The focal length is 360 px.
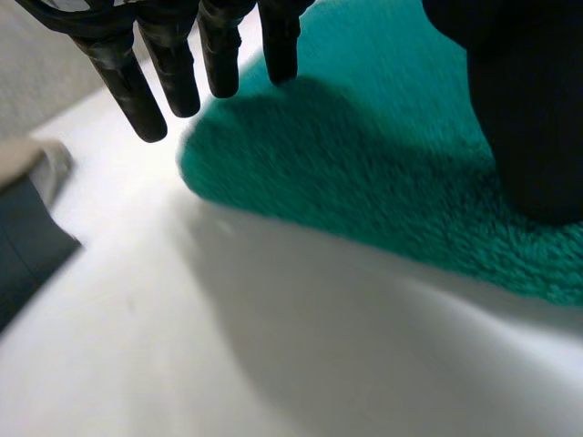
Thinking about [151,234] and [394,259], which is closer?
[394,259]

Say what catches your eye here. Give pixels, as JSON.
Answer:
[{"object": "towel", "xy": [364, 174]}]

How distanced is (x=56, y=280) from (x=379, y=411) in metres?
0.194

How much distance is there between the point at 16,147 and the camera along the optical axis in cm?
30.3

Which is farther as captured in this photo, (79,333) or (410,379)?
(79,333)

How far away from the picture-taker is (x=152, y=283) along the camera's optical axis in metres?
0.182

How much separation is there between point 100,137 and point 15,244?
0.168 m

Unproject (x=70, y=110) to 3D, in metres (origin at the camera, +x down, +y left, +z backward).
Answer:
(-0.170, 0.340, -0.543)

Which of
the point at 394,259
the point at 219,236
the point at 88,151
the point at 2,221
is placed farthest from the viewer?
the point at 88,151

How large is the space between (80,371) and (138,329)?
29 mm

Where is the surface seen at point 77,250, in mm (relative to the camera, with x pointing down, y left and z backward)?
(19, 136, -225)

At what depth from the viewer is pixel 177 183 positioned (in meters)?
0.244

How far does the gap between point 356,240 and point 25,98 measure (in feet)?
1.934

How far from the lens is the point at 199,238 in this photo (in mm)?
196

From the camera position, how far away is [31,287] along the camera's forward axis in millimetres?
205

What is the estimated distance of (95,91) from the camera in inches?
22.42

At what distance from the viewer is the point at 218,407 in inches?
5.04

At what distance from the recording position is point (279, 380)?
128mm
